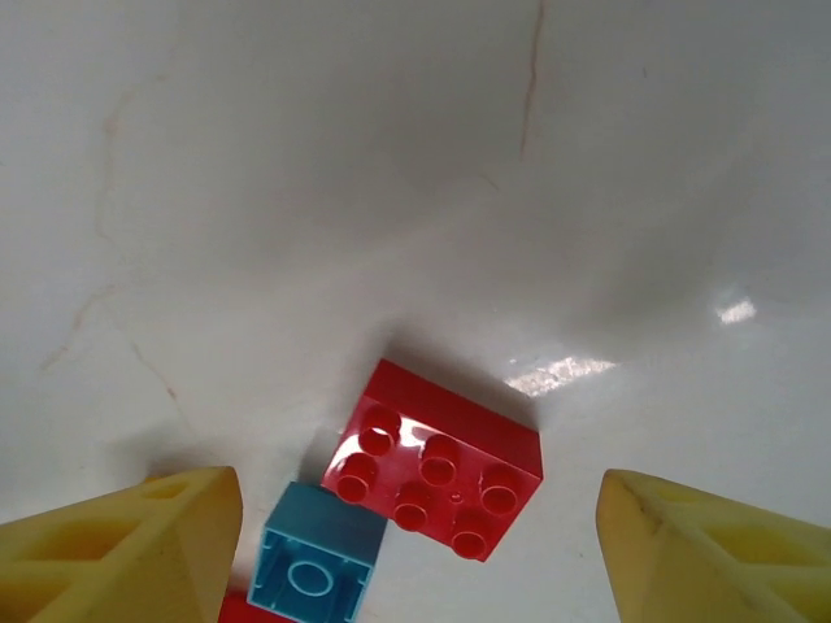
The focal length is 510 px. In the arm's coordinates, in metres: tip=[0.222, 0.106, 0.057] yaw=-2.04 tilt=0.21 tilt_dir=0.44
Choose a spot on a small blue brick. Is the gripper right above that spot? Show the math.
Small blue brick: pixel (312, 573)
Spot straight below the gripper: (442, 405)
Offset right in the picture ≈ -0.036 m
Offset up in the picture ≈ -0.055 m
Picture right, in the arm's axes = (cos(yaw), sin(yaw)) = (cos(-2.04), sin(-2.04)) = (-0.452, -0.892)
Picture up, in the arm's axes = (-sin(yaw), cos(yaw)) = (0.892, -0.452)
Move = offset right × picture right + offset up × picture up = -0.036 × (-0.452, -0.892) + (-0.055) × (0.892, -0.452) = (-0.033, 0.057) m
Target = tip + move = (0.222, 0.106) + (-0.033, 0.057) = (0.189, 0.163) m
Length of the move = √((-0.033)² + 0.057²) = 0.066 m
Lined up (within 0.02 m)? 0.066 ≥ 0.02, so no
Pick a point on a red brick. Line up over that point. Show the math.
Red brick: pixel (434, 475)
Spot straight below the gripper: (442, 405)
Offset right in the picture ≈ -0.001 m
Offset up in the picture ≈ -0.014 m
Picture right, in the arm's axes = (cos(yaw), sin(yaw)) = (cos(-2.04), sin(-2.04)) = (-0.452, -0.892)
Picture up, in the arm's axes = (-sin(yaw), cos(yaw)) = (0.892, -0.452)
Move = offset right × picture right + offset up × picture up = -0.001 × (-0.452, -0.892) + (-0.014) × (0.892, -0.452) = (-0.012, 0.007) m
Target = tip + move = (0.222, 0.106) + (-0.012, 0.007) = (0.210, 0.113) m
Length of the move = √((-0.012)² + 0.007²) = 0.014 m
Already lined up (within 0.02 m)? 0.014 < 0.02, so yes
